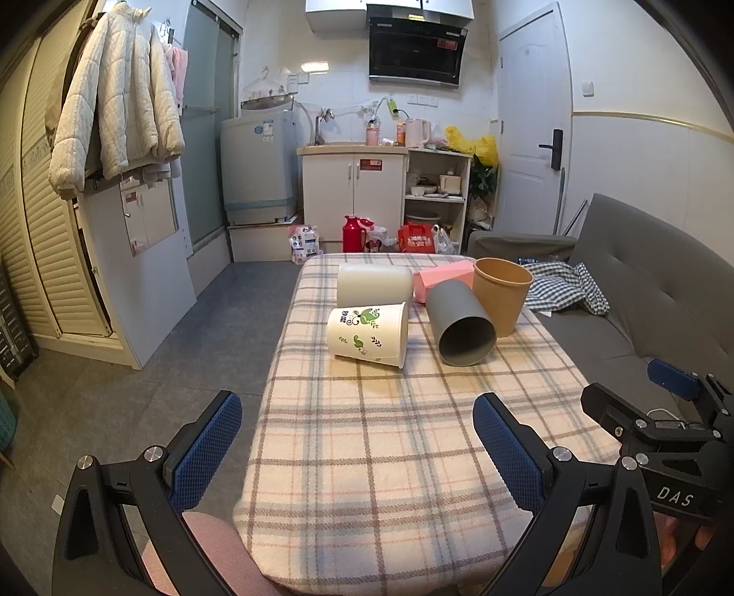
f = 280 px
### For the surface at 151,366 and the surface at 169,267, whose distance to the camera is larger?
The surface at 169,267

### What is the direct line distance between the surface at 422,231 and the surface at 240,342? I need it in cm.
136.8 cm

### checking depth order, the surface at 350,482 or the surface at 141,345 nearer the camera?
The surface at 350,482

### At what distance from the camera does the surface at 240,342 appear? I need it in cm.
117.3 cm

